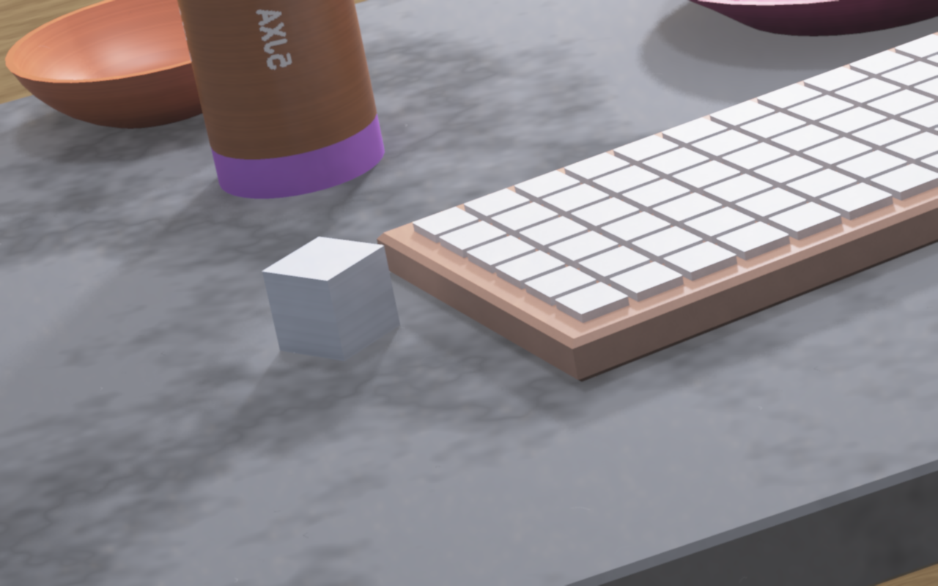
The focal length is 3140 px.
1. distance camera the bowl at (111, 53)
126.0 cm.
2. What is the depth value of the block at (331, 298)?
95.4 cm.
3. What's the distance from my viewpoint to the spot at pixel (918, 171)?
97.4 cm.
4. Compute the norm of the vector from the spot at pixel (918, 171) to the block at (331, 298).
18.6 cm.
5. depth of the spot at pixel (118, 81)
116.9 cm.
6. Quick one: depth of the spot at pixel (728, 169)?
100.5 cm.
7. Tell me the distance between the spot at pixel (118, 81) and the bowl at (111, 53).
9.4 cm.
8. Checking: how far is the spot at pixel (135, 29) from my camera right now?
126.6 cm.
